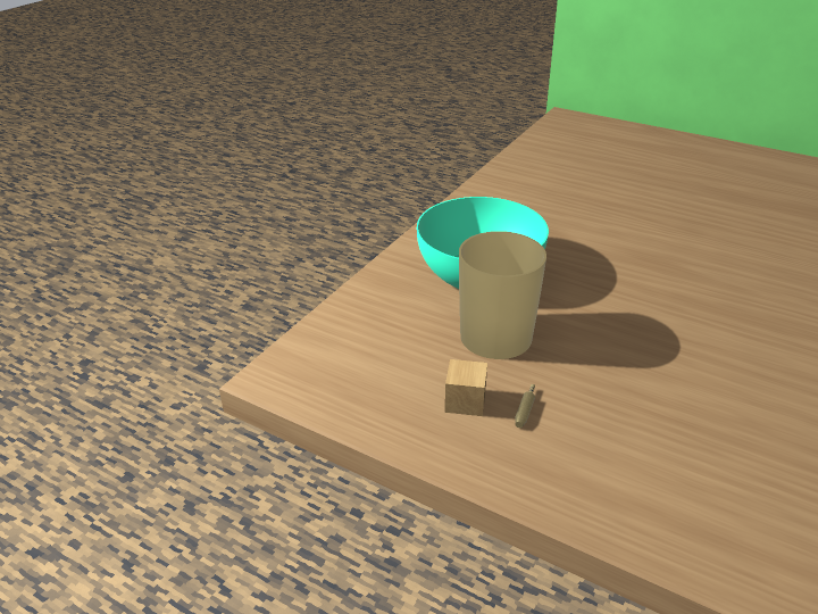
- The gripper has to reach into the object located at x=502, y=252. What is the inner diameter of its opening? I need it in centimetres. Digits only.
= 6.8
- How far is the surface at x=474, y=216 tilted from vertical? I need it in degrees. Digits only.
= 18
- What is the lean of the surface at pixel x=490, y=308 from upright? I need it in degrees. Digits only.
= 3
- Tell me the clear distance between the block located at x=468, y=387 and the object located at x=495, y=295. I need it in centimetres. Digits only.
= 4.1
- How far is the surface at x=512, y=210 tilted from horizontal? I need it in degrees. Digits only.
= 84
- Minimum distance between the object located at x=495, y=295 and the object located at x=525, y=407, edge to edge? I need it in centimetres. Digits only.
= 4.2
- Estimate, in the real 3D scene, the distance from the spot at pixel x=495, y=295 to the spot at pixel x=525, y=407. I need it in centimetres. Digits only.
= 9.3
